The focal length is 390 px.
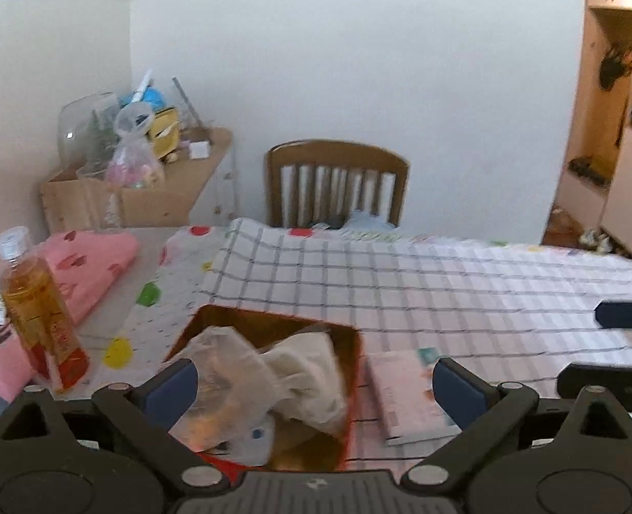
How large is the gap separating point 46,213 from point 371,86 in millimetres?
1009

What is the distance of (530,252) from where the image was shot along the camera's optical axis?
680 millimetres

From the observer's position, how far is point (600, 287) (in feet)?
1.914

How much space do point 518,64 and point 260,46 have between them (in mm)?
888

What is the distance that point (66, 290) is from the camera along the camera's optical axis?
1.586ft

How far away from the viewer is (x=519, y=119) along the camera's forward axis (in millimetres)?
1212

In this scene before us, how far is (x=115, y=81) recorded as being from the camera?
0.971m

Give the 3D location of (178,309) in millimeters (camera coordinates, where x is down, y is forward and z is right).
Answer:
(70, 497, -186)

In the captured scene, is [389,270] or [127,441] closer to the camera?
[127,441]

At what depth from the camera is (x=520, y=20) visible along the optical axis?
1.026m

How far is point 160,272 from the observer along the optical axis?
1.857ft

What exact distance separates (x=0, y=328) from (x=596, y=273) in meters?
1.039

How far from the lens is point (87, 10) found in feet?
2.388

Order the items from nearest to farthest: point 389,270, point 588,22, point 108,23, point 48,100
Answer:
point 389,270 → point 48,100 → point 108,23 → point 588,22

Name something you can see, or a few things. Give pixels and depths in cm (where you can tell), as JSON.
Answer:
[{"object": "crumpled clear plastic bag", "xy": [222, 365]}, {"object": "red tin box", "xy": [354, 371], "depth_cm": 35.7}, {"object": "wooden chair", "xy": [338, 183], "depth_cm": 126.9}, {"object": "small tissue pack", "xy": [402, 391], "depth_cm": 36.7}]

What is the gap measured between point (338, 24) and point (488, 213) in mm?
891

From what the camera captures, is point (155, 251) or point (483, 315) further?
point (155, 251)

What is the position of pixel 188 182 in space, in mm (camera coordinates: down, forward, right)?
(-175, 853, -295)
